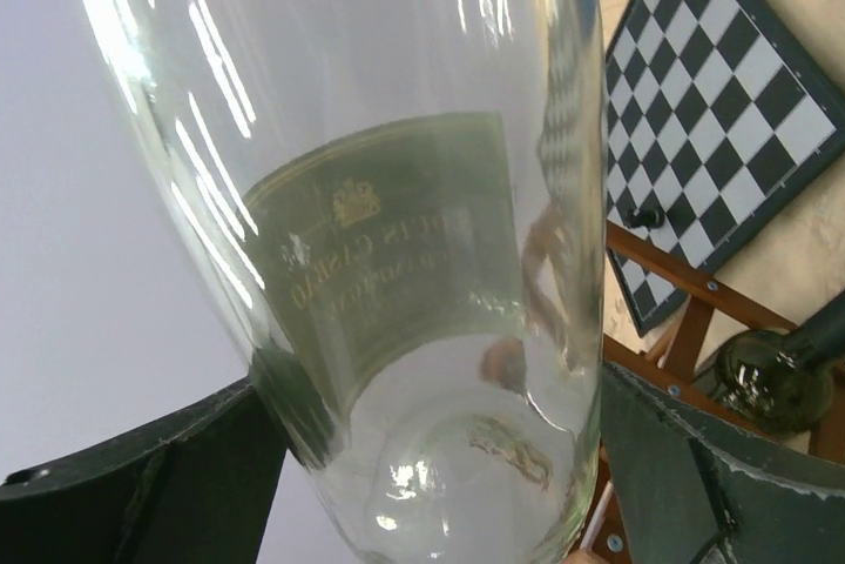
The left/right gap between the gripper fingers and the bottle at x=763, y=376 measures 19.3 centimetres right.
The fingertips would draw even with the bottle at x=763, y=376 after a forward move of 8.8 centimetres.
